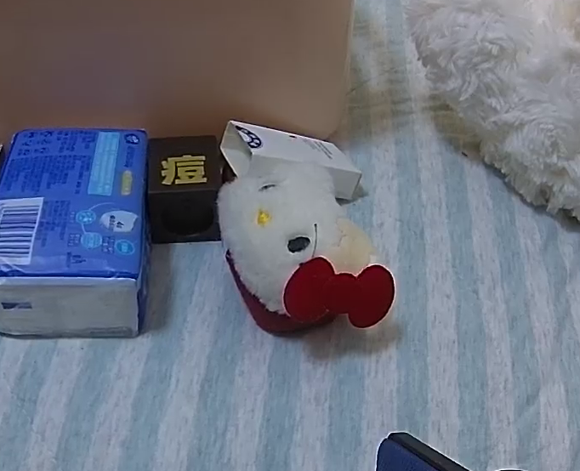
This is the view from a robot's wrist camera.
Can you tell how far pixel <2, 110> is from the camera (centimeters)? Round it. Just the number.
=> 29
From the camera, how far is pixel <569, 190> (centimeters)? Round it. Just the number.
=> 29
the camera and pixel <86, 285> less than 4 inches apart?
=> nope
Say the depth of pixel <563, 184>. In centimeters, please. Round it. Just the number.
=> 29
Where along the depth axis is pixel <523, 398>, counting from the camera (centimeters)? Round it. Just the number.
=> 23
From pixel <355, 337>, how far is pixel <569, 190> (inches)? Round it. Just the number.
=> 5
